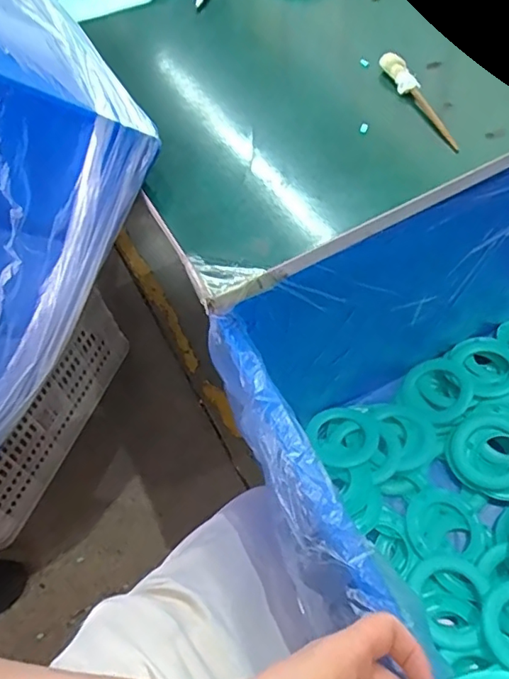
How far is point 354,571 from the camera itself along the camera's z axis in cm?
39.6

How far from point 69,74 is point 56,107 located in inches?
1.57

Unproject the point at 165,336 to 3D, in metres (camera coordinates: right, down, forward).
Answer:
(-0.220, -0.008, 1.377)

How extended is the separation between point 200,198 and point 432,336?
17.81 inches

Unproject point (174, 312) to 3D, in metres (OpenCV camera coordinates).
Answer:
(-0.203, -0.068, 1.412)

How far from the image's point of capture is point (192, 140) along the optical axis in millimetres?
611

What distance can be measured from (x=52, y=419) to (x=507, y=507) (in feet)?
2.802

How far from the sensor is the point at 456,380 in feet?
2.779

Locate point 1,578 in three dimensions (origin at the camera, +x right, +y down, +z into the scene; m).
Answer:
(-0.474, 0.448, 1.064)

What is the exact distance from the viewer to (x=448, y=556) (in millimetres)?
734

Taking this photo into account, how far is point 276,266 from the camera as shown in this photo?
0.487m

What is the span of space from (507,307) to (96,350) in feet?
2.736

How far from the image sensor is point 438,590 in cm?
69.7

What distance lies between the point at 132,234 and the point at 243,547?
117.1 centimetres

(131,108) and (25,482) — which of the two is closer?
(131,108)

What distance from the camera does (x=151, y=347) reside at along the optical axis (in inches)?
53.69

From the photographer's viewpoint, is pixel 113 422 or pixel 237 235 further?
pixel 113 422

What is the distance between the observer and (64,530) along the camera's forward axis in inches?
44.48

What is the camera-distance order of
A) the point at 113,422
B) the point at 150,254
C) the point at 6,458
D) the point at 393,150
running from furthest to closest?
the point at 150,254, the point at 113,422, the point at 6,458, the point at 393,150

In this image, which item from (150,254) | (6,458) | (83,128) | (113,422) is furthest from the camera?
(150,254)

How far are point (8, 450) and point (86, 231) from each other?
0.662m

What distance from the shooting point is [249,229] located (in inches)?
20.31

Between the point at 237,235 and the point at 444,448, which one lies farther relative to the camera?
the point at 444,448
